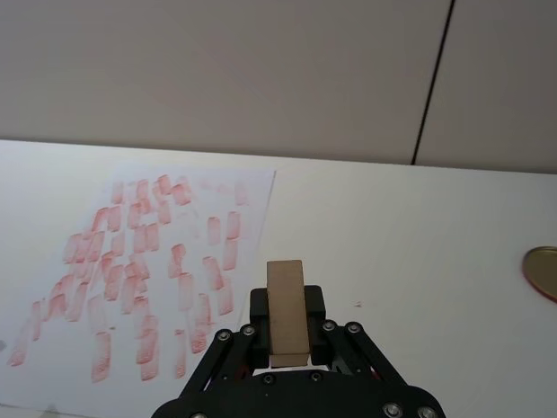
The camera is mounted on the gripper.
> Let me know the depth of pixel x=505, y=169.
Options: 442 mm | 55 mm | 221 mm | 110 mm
442 mm
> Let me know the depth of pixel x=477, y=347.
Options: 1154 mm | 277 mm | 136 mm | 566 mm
277 mm
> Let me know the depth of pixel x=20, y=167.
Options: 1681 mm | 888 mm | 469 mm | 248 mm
469 mm
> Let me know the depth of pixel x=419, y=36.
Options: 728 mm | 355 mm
355 mm
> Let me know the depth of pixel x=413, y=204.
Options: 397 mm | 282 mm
397 mm
